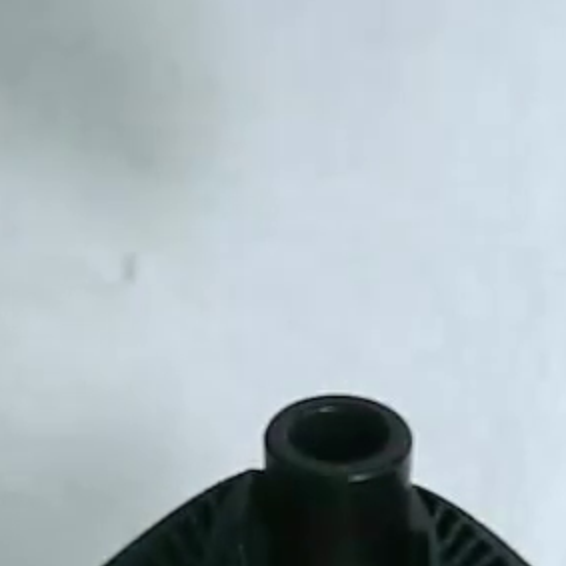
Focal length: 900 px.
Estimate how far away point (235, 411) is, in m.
0.214
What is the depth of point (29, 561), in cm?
22.9
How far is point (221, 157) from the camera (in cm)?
19.3
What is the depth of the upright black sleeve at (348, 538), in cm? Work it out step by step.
True size ≈ 2.2 cm
Edge pixels: (267, 544), (416, 534)
Apparent size = √((416 - 267)² + (544 - 534)²) = 149 px
Distance = focal length × true size / apparent size = 900 × 2.2 / 149 = 13.3 cm
